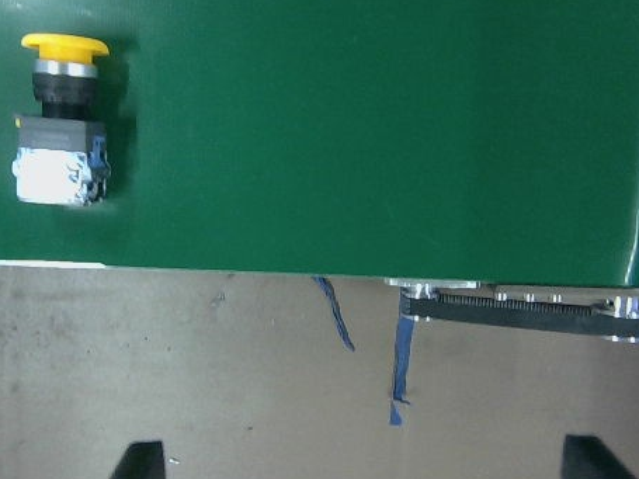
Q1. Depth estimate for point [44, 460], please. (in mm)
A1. 424 mm.

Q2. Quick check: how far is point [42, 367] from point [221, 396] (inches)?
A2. 4.5 in.

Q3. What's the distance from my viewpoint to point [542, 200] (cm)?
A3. 33.3 cm.

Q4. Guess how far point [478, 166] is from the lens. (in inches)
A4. 13.0 in.

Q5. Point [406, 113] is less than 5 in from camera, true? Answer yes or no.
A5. No.

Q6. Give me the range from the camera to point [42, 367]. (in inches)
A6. 16.4 in.

